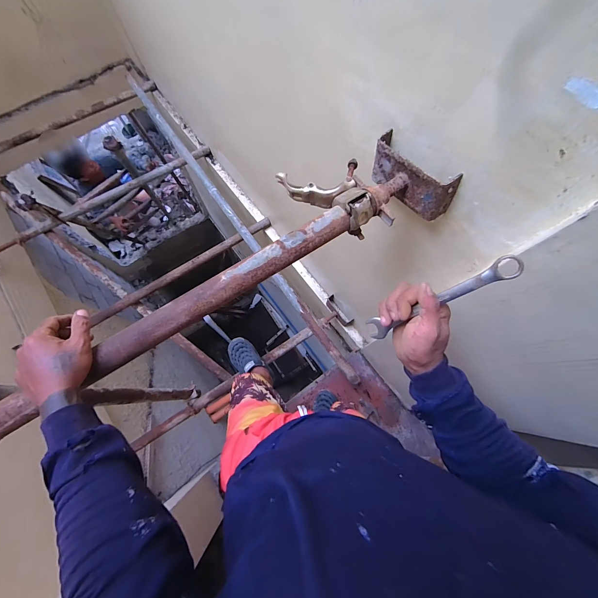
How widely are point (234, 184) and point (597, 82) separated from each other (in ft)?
5.58

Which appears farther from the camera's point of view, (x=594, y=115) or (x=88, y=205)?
(x=88, y=205)

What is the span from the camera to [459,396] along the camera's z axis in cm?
38.1

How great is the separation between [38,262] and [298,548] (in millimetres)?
2784

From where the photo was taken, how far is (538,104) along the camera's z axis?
33.7 centimetres

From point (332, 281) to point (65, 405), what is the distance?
3.853ft

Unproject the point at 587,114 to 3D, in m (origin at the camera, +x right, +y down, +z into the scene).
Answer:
(0.308, -0.197, 0.307)

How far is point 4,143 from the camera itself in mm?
1806

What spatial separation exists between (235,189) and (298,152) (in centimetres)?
97.2

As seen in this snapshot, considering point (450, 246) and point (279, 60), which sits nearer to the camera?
point (450, 246)

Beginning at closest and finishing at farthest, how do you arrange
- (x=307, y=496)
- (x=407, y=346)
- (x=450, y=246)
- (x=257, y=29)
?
1. (x=307, y=496)
2. (x=407, y=346)
3. (x=450, y=246)
4. (x=257, y=29)

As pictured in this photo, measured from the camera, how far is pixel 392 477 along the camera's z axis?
307mm

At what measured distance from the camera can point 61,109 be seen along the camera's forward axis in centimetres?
200.6

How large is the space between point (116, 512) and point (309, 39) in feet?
2.73

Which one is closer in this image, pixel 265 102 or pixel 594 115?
pixel 594 115

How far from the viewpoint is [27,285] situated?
5.672ft

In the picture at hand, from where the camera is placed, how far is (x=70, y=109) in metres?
2.05

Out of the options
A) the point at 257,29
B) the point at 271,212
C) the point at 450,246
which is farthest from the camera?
the point at 271,212

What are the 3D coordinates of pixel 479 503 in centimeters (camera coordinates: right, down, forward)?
(17.1, 19.3, 27.3)

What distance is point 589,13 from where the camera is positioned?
10.39 inches

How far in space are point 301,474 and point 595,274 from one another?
43.1 centimetres

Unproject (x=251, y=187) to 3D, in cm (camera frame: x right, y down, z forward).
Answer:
(-27.4, -64.0, 163.1)

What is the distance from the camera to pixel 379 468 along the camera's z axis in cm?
32.4
